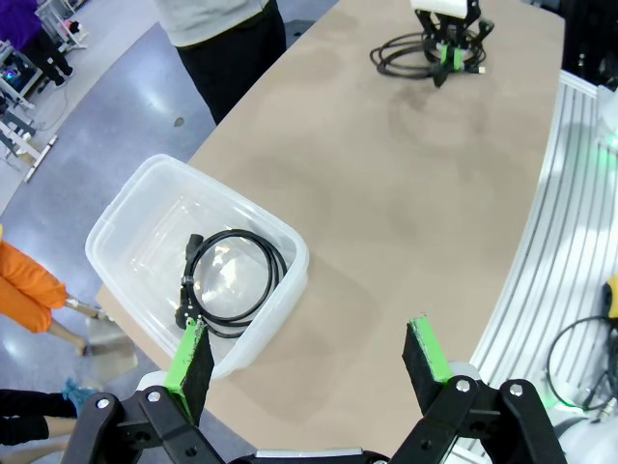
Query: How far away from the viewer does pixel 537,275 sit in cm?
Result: 56.2cm
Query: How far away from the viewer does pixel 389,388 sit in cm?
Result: 41.8cm
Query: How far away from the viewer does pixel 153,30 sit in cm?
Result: 274.9cm
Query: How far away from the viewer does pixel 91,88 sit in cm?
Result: 258.4cm
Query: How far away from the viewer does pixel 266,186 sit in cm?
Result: 58.7cm
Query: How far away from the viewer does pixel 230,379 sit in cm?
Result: 46.5cm
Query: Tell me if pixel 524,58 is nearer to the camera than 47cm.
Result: nope
